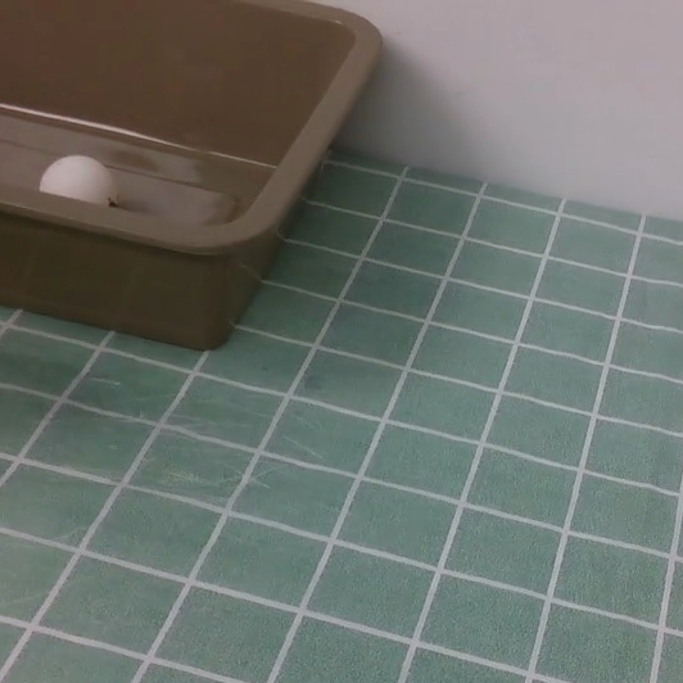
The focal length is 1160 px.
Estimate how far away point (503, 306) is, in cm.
63.1
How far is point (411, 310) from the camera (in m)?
0.622
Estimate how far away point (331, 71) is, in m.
0.652
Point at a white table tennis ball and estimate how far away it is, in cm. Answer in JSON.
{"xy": [76, 177], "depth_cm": 61.8}
